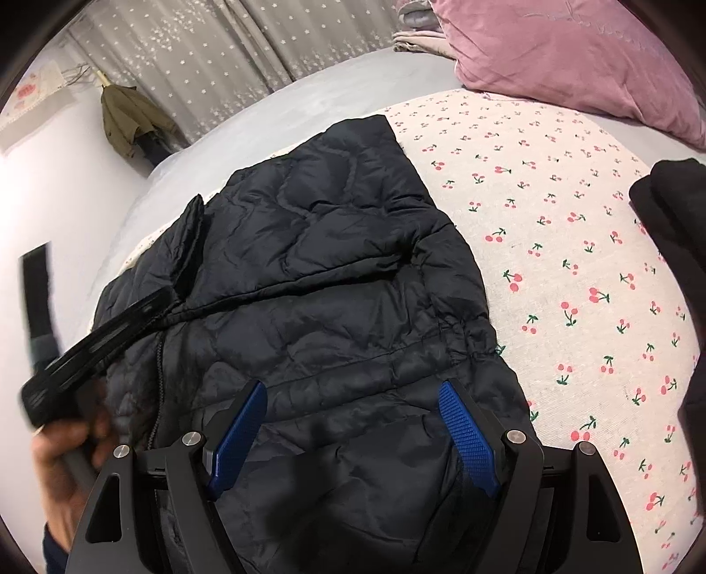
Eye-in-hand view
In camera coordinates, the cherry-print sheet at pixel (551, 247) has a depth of 15.7 cm.
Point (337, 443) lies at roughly 13.1 cm from the camera.
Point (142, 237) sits 56.4 cm from the camera.
